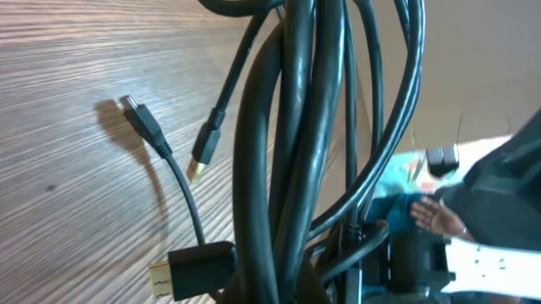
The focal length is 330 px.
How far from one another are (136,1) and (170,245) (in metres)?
0.188

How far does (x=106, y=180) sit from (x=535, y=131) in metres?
0.249

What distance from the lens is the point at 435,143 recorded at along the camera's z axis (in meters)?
0.904

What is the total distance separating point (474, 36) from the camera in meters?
0.752

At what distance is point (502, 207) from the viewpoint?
210 millimetres

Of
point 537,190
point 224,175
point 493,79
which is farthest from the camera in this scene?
point 493,79

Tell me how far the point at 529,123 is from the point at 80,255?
259 millimetres

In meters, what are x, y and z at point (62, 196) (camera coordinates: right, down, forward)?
(-0.117, 0.025, 0.189)

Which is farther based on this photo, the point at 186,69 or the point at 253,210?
the point at 186,69

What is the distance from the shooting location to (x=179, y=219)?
264 mm

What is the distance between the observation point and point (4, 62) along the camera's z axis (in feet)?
0.566

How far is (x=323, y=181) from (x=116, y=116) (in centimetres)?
38.5

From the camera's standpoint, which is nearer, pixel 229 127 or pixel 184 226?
pixel 184 226

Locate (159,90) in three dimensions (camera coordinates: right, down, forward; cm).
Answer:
(-8.8, -4.9, 26.3)

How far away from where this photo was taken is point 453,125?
0.860 meters

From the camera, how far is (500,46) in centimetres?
74.2

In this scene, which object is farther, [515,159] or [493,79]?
[493,79]

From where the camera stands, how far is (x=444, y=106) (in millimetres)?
846

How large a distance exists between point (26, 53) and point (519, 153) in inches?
10.73

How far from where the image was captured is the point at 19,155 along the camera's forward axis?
173mm

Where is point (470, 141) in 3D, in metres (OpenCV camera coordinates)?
(0.534, -0.027, 0.866)

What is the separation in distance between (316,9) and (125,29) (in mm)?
219

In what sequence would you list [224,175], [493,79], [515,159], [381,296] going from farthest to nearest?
1. [493,79]
2. [381,296]
3. [224,175]
4. [515,159]
